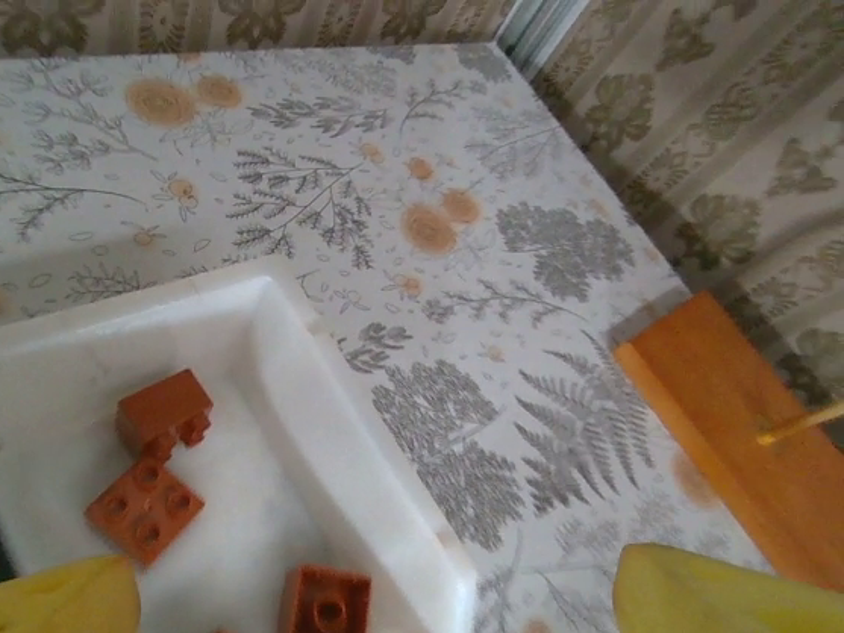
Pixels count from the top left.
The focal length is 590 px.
Q1. How far forward is the orange brick at (149, 506), measured from the fingertips along where the gripper points, in centimetres? Just the number.
A1. 11

Q2. Distance of the white tray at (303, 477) from the lens, in centimetres? Just the number.
A2. 26

Q3. Is the tool tip left of the white tray? Write 1 for yes and 0 for no.
A3. 0

